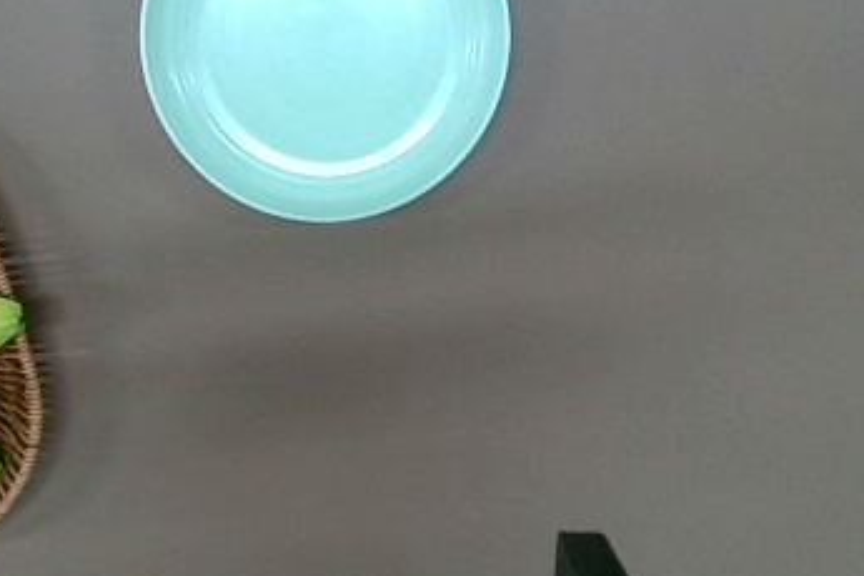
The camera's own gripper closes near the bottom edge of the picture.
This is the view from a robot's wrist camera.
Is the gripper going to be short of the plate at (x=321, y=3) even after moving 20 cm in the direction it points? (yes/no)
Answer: yes
